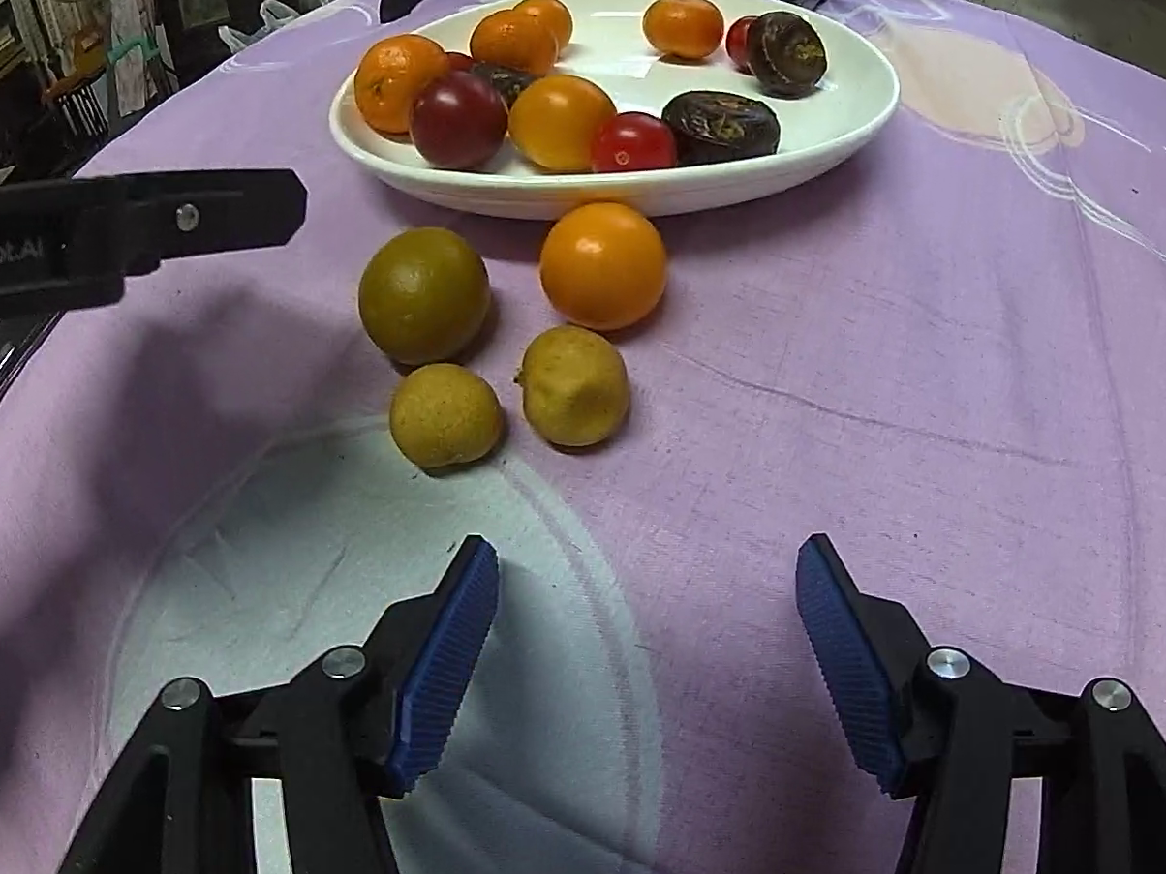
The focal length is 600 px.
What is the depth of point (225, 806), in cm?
4.8
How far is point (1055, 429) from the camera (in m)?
0.146
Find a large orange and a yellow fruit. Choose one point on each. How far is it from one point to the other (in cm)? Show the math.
Large orange: at (605, 256), depth ≈ 15.0 cm
Yellow fruit: at (573, 378), depth ≈ 13.4 cm
Difference in the image plane ≈ 3.2 cm
Depth difference = 15.0 − 13.4 = 1.6 cm
Distance = √(difference in the image plane² + depth difference²) = √(3.2² + 1.6²) = 3.6 cm
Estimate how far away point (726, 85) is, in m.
0.265
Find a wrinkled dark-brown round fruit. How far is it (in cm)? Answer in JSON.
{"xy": [788, 60], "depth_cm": 24.0}
